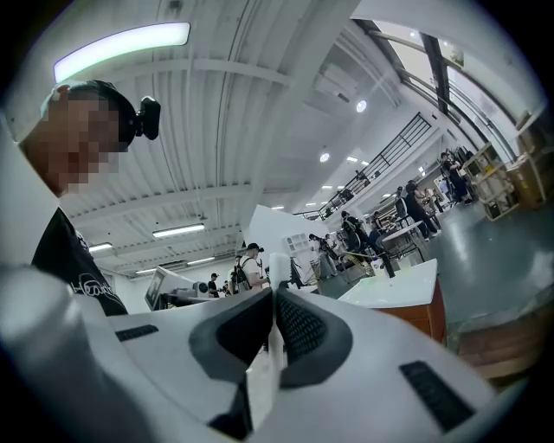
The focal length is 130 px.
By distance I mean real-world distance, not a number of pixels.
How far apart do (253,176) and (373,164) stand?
590.2cm

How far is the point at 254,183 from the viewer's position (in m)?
2.351

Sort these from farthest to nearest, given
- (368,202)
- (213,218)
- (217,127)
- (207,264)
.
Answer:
(368,202), (207,264), (213,218), (217,127)

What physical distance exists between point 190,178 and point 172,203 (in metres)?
0.556

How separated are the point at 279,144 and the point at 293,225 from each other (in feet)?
12.721

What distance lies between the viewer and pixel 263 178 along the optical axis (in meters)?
2.212

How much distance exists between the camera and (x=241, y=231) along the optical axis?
403.9cm

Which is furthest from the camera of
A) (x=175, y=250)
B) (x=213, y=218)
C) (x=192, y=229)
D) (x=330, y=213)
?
(x=330, y=213)

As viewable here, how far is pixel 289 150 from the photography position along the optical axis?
5.484 meters

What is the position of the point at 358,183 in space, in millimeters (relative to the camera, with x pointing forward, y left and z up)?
(6044, -4259, 2013)

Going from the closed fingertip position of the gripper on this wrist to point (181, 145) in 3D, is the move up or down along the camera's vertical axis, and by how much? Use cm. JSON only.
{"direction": "up", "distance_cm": 102.1}

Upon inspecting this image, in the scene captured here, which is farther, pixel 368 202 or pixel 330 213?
pixel 330 213

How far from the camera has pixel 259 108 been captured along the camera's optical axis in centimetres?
127.2

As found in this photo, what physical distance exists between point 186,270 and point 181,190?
388.8cm

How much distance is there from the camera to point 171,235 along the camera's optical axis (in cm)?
305.6

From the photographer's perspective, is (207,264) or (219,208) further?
(207,264)

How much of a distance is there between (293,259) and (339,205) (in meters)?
5.537

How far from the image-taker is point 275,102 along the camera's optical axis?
1.233 meters

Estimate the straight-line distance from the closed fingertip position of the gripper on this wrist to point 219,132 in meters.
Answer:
1.879

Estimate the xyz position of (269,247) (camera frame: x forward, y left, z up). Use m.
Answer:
(4.100, 0.244, -0.789)

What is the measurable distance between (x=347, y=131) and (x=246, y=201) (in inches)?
245.55

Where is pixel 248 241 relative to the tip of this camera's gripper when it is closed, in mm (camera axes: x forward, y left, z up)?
(3448, 782, -491)

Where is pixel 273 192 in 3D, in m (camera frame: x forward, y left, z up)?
(7.696, 0.252, 1.786)

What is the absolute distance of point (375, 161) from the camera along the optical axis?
16.534ft

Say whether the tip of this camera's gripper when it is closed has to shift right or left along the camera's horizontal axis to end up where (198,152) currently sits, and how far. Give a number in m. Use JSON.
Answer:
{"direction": "left", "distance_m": 1.055}

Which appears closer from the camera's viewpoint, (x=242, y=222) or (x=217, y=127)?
(x=217, y=127)

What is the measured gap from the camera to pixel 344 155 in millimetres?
6607
